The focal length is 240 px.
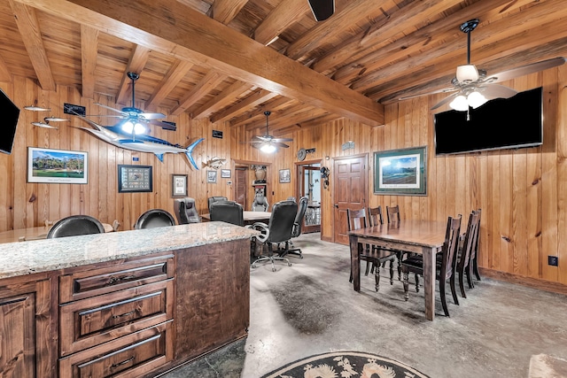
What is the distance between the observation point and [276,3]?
7.20 ft

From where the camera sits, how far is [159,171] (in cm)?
507

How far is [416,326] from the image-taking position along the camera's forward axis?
218 cm

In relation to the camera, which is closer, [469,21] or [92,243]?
[92,243]

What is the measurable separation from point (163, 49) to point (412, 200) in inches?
165

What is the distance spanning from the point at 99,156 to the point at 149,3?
343 centimetres

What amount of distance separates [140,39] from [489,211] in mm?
4643

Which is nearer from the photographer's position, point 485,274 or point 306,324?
point 306,324

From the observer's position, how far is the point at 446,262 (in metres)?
2.38

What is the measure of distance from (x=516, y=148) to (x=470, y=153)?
0.51m

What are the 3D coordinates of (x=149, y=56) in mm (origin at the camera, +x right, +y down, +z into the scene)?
(-1718, -1701, 3107)

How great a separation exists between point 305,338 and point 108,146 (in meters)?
4.66

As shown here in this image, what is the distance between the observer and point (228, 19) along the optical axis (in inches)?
88.4

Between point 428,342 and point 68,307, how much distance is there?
246cm

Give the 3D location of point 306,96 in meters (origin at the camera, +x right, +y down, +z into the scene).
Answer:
(0.29, -1.20, 3.14)

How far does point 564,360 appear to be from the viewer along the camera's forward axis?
5.72ft

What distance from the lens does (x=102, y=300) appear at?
4.41 feet

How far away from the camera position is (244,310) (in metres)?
1.95

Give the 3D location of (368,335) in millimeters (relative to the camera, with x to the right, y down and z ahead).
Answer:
(715, 1235, 2051)

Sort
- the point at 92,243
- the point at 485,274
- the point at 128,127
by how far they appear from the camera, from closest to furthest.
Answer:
the point at 92,243 < the point at 485,274 < the point at 128,127

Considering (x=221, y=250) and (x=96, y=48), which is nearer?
(x=221, y=250)

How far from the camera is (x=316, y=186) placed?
27.6ft

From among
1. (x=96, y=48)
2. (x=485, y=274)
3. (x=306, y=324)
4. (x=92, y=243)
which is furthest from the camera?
(x=485, y=274)
